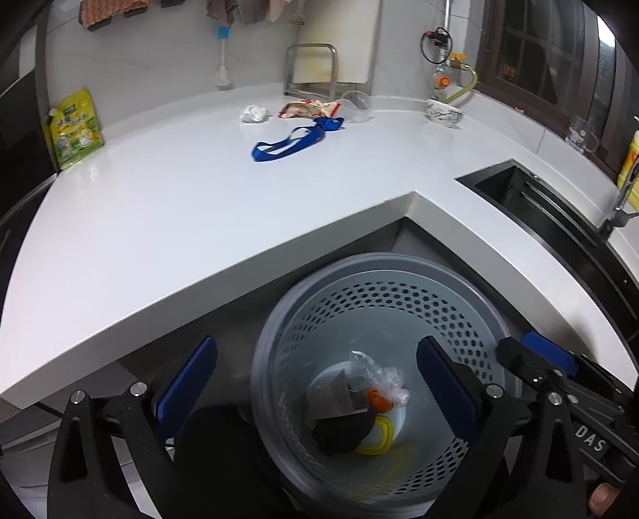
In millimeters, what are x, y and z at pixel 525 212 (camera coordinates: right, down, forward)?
(542, -130, 483)

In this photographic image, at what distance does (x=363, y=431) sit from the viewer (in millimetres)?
311

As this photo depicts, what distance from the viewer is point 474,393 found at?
6.3cm

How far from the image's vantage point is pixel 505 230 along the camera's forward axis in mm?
227

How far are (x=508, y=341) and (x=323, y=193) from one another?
7.74 inches

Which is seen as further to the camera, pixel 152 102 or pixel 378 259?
pixel 152 102

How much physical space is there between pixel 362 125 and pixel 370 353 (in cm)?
41.8

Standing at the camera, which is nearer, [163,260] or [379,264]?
[163,260]

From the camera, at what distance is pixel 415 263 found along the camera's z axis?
0.267m

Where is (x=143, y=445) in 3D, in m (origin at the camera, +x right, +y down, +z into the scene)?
(-0.045, 0.047, 0.038)

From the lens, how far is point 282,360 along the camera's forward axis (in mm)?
230

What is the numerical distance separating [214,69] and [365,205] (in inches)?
23.75

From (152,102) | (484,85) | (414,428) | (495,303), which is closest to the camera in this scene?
(495,303)

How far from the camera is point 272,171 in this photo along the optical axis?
10.09 inches

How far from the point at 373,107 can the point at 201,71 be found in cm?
46.0

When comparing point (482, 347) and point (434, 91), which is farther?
point (434, 91)

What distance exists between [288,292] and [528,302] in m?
0.242

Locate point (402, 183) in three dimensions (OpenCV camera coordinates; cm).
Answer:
(9.4, -8.7, 26.5)

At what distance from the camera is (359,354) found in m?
0.391

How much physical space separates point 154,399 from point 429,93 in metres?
0.935

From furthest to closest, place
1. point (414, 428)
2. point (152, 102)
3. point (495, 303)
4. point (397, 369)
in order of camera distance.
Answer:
point (152, 102) > point (397, 369) > point (414, 428) > point (495, 303)

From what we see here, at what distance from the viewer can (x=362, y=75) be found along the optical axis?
1.421ft

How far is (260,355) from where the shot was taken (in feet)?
0.616
